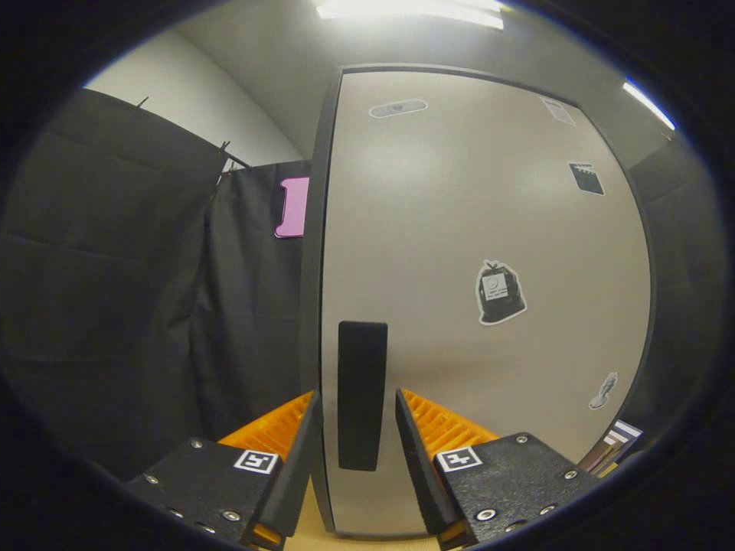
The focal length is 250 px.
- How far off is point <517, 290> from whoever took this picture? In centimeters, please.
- 15.6 centimeters
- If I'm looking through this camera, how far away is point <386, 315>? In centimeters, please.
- 16.4 centimeters
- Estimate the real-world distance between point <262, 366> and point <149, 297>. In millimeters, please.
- 526 millimeters
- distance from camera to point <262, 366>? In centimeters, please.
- 79.8 centimeters
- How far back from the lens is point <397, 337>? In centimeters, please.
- 16.0 centimeters
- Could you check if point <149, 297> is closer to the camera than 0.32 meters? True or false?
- False
